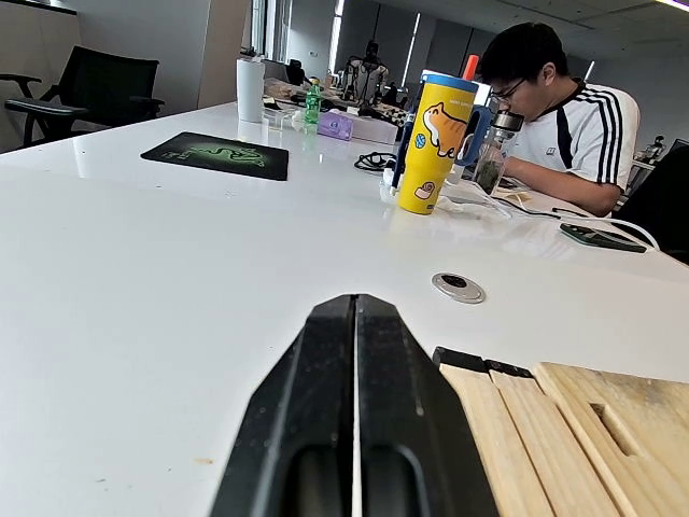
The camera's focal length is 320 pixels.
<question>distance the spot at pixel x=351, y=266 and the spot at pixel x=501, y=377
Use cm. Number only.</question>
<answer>19.0</answer>
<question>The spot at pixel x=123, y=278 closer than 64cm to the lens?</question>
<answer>Yep.</answer>
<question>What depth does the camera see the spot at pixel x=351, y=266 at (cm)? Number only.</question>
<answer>36.1</answer>
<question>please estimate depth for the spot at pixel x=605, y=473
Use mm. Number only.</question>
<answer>170</answer>
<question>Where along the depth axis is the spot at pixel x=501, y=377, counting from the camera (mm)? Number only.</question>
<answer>222</answer>
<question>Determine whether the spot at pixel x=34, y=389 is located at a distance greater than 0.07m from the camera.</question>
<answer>Yep.</answer>
